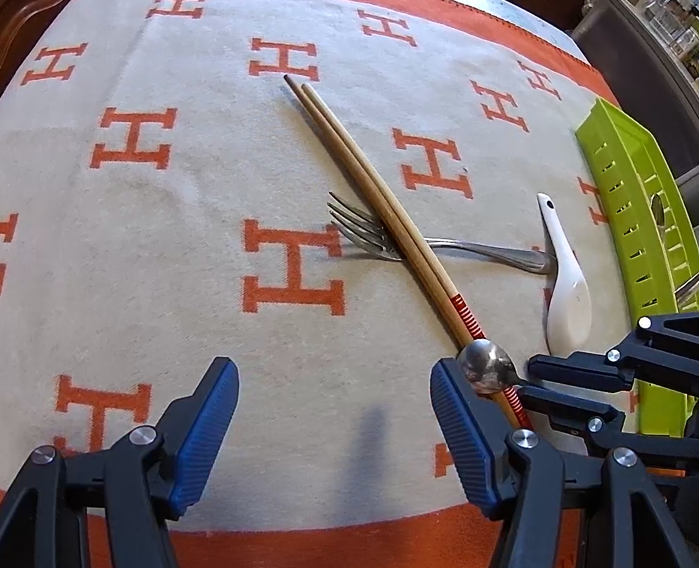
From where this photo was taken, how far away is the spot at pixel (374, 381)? It's roughly 0.161 meters from the lens.
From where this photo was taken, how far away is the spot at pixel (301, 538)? It's roughly 0.129 meters from the lens.
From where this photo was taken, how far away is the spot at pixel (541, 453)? It's roughly 0.070 meters from the lens.
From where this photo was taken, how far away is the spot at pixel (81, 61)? It's roughly 0.167 meters from the lens.
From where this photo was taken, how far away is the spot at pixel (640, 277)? It's roughly 0.222 meters from the lens.
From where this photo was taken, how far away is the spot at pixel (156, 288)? It's roughly 0.146 meters from the lens.
